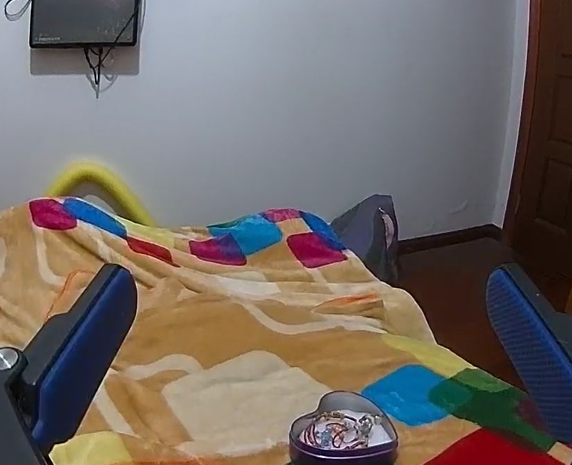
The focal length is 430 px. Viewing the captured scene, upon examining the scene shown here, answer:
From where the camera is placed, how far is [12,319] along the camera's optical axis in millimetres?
599

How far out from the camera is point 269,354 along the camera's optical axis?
0.537 m

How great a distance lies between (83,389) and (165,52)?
4.984ft

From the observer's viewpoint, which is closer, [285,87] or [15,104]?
[15,104]

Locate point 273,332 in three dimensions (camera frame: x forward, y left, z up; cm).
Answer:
(57.1, 1.8, -13.6)

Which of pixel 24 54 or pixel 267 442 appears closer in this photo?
pixel 267 442

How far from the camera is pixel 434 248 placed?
7.280 feet

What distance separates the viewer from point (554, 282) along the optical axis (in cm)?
180.4

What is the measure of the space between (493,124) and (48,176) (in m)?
2.125

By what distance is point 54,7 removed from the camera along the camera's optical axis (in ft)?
3.728

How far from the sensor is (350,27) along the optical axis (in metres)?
1.580

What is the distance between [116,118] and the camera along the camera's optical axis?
1.433 meters

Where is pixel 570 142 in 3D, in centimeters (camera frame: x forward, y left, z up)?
(169.7, -135.7, 36.9)

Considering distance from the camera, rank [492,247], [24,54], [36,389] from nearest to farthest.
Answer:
[36,389]
[24,54]
[492,247]

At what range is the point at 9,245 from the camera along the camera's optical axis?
714mm

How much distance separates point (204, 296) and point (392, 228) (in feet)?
3.964

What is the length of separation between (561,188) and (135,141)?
6.344ft

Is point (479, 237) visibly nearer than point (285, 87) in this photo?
No

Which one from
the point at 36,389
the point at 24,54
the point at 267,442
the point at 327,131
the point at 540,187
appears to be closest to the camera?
the point at 36,389

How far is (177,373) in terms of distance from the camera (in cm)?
49.0

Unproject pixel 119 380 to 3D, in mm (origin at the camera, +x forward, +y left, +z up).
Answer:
(456, 192, -179)

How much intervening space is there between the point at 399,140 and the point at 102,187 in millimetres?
1283

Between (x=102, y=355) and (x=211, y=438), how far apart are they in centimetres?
36.0
